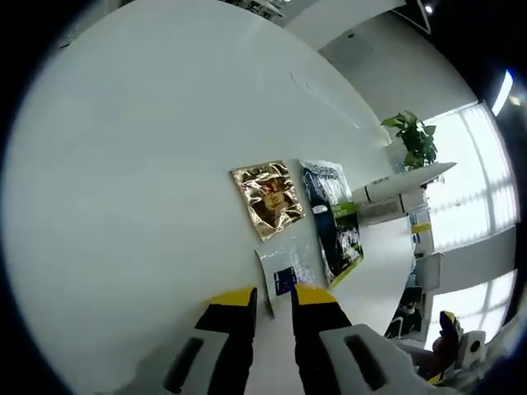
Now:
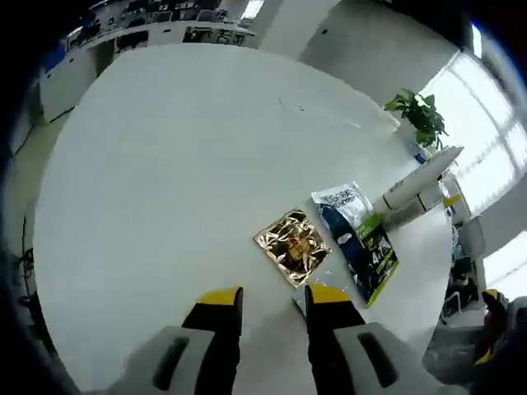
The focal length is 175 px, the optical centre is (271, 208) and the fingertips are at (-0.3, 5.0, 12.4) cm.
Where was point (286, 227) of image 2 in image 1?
[266, 174]
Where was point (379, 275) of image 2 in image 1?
[344, 261]
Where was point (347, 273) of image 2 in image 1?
[315, 246]
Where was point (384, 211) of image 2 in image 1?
[361, 202]
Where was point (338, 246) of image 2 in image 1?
[311, 214]
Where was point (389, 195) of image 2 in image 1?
[372, 186]
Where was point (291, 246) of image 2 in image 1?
[266, 193]
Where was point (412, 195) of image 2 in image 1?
[395, 194]
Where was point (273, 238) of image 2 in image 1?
[250, 179]
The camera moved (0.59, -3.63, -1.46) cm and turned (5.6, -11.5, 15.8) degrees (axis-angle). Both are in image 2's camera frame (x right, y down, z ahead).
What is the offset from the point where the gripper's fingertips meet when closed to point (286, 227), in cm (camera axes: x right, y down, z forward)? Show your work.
Match in image 1: (266, 174)
Lens distortion: small
Corrected for the turn = (266, 174) rotated by (-5.6, 11.5, -15.8) degrees = (294, 189)
Disparity in y = 189 - 227 = -38 px
Pixels from centre = 189 - 208 = -19 px
Depth = (focal length * move down - pixels from centre * move ahead) / disparity = (175 * (-3.63) - (-19) * (-1.46)) / (-38) = (-635.25 - 27.74) / (-38) = -662.99 / (-38) = 17.4 cm
Right of the camera = (x - centre x) * depth / focal length = (286 - 271) * 17.4 / 175 = 1.5 cm
Down from the camera = (y - centre y) * depth / focal length = (227 - 208) * 17.4 / 175 = 1.9 cm
Offset = (right, down, depth) - fingertips = (1.5, 1.9, 17.4) - (-0.3, 5.0, 12.4) = (1.8, -3.1, 5.0) cm
Would the fingertips close on that exact spot? no
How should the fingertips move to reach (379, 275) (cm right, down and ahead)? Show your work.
Match in image 1: (344, 261)
Lens distortion: too large to triangulate
Depth by eye: about 18.5 cm
Right of the camera: about 14.1 cm
Down from the camera: about 8.8 cm
Offset = (right, down, depth) - fingertips = (14.1, 8.8, 18.5) - (-0.3, 5.0, 12.4) = (14.4, 3.8, 6.1) cm
Would the fingertips close on that exact spot? no
